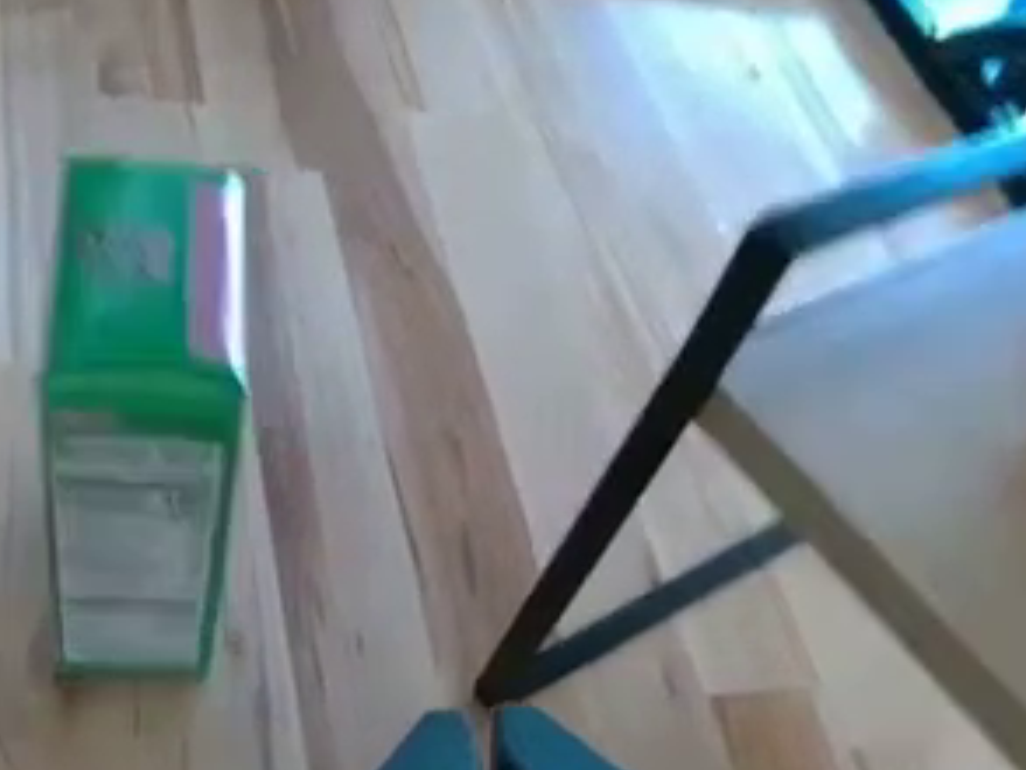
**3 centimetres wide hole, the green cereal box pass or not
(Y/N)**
N

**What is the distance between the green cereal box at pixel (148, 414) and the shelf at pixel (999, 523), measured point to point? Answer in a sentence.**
It comes to 16.9 centimetres.

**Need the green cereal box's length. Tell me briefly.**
Around 13.5 centimetres, longest side.

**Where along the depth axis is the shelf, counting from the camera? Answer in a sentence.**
The shelf sits about 22.1 centimetres away.

